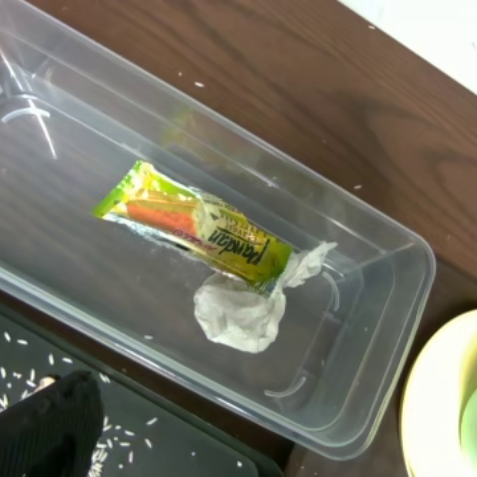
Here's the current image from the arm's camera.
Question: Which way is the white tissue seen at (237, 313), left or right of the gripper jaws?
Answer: For the white tissue seen at (237, 313), it's left.

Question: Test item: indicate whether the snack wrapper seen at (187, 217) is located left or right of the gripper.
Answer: Left, that's it.

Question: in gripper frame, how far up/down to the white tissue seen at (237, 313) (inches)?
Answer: For the arm to point straight at the white tissue seen at (237, 313), its up/down shift in the tool frame is 3.9 in down.

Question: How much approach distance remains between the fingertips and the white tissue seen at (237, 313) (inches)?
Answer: 6.5 in from the fingertips.

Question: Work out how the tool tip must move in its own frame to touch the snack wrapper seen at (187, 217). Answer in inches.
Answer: Move the gripper 2.9 in to the left, 1.8 in down and 8.1 in forward.

